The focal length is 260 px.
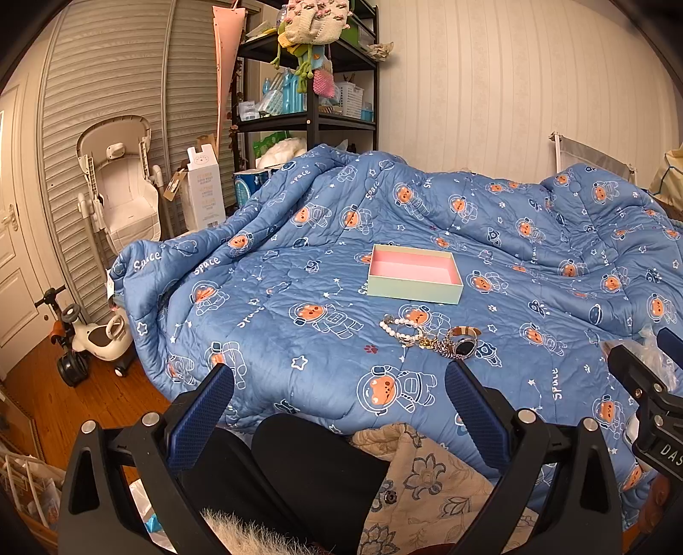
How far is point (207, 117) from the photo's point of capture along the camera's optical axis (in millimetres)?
1452

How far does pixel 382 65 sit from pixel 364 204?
1.319m

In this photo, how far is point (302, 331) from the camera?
433 mm

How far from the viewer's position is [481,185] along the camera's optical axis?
2.662 ft

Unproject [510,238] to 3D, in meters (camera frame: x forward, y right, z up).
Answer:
(0.709, 0.552, 0.160)

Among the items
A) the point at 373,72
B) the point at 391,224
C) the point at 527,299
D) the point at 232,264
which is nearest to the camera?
the point at 527,299

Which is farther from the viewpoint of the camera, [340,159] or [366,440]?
[340,159]

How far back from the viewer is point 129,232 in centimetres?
100.2

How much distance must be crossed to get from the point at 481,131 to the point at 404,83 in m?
0.574

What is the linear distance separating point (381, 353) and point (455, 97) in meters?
1.610

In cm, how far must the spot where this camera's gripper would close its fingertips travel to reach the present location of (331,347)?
27.7

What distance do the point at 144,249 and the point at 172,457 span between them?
1.876 ft

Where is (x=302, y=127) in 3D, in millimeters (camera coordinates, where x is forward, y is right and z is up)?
(1051, -180, 752)

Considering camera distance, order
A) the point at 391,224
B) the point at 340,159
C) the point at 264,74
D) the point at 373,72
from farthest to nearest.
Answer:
1. the point at 264,74
2. the point at 373,72
3. the point at 340,159
4. the point at 391,224

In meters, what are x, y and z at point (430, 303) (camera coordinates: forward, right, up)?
(0.525, 0.188, -0.033)

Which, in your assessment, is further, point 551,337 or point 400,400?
point 551,337

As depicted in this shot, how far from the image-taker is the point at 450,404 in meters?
0.308

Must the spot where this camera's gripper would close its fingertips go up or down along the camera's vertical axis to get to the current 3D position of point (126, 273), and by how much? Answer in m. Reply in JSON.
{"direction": "up", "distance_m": 0.065}

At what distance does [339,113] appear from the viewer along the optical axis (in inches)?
41.33

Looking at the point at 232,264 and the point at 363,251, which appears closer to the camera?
the point at 232,264

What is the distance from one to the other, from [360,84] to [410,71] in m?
0.351

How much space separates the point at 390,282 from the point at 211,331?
35.6 cm

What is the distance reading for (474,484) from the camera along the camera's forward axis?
204 millimetres

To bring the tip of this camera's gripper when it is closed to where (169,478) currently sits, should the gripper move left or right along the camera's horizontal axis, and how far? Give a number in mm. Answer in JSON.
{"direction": "left", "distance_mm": 42}

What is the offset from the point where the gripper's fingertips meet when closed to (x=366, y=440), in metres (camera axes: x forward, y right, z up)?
(0.169, 0.034, -0.165)

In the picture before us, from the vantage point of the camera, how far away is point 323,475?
26.4 centimetres

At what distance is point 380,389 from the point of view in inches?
13.11
